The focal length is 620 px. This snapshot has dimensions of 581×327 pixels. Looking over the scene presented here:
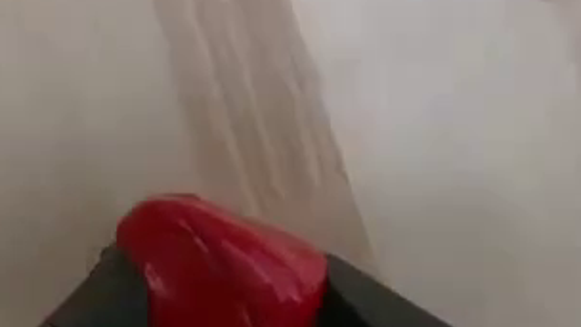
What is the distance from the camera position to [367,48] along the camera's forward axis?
12.1cm

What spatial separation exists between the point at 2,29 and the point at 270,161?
5.9cm

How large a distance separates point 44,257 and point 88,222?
0.038 ft

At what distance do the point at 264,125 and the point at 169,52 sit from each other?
23 mm

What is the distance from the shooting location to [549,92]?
0.409ft

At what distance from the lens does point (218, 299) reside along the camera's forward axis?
3.49 inches

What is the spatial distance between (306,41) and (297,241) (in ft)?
0.135

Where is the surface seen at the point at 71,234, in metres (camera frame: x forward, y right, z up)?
(0.118, -0.044, -0.014)

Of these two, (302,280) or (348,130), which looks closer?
(302,280)

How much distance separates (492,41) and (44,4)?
0.280 ft

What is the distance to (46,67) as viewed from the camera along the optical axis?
4.57 inches

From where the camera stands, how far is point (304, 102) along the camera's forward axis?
0.397 ft

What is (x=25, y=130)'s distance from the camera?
0.382ft

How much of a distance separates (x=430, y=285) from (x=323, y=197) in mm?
27

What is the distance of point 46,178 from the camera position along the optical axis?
0.117m

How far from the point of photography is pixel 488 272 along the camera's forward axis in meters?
0.126

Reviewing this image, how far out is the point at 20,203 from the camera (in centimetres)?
11.7

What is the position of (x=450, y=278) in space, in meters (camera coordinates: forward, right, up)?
(0.125, 0.030, -0.022)

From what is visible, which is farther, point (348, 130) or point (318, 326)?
point (348, 130)

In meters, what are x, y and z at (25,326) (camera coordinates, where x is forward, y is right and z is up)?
(0.119, -0.054, -0.033)

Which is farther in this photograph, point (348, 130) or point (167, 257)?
point (348, 130)
